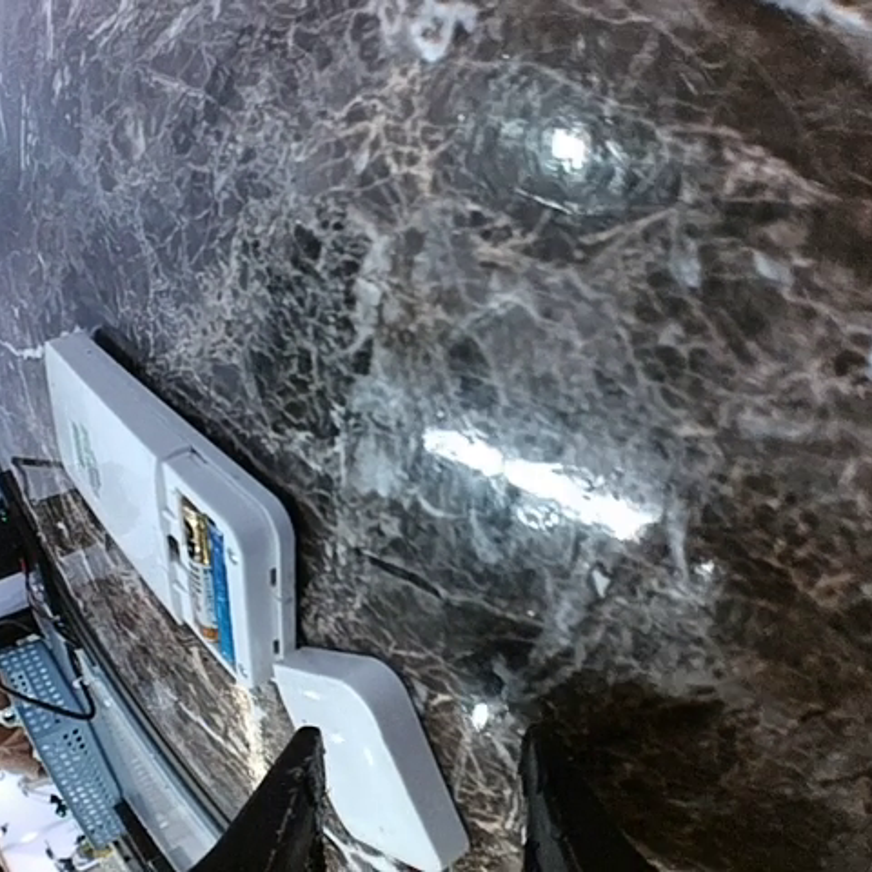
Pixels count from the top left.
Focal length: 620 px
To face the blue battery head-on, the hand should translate 4 centimetres left and 1 centimetre up.
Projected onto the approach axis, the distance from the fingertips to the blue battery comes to 4 centimetres.
